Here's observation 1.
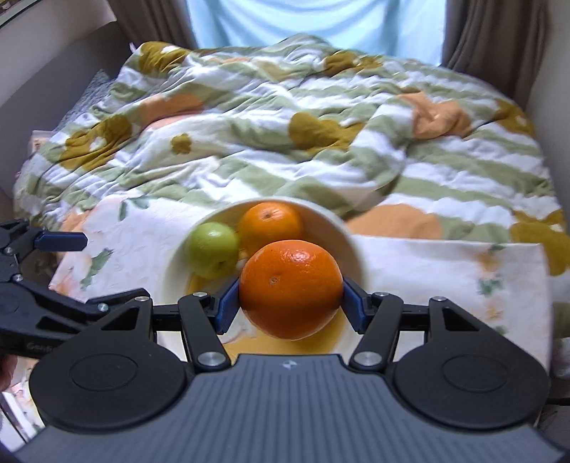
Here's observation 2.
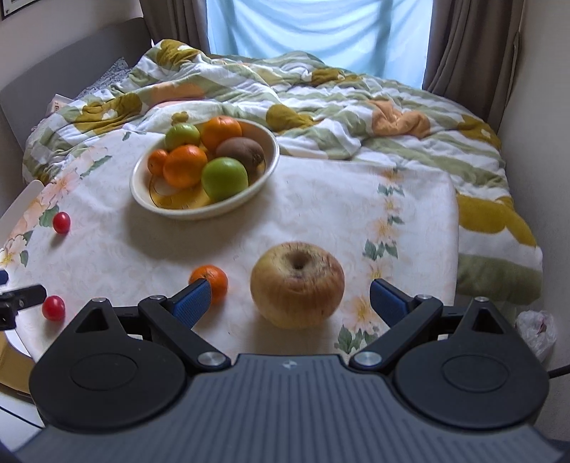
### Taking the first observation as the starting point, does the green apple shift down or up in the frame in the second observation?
Up.

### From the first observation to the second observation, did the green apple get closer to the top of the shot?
Yes.

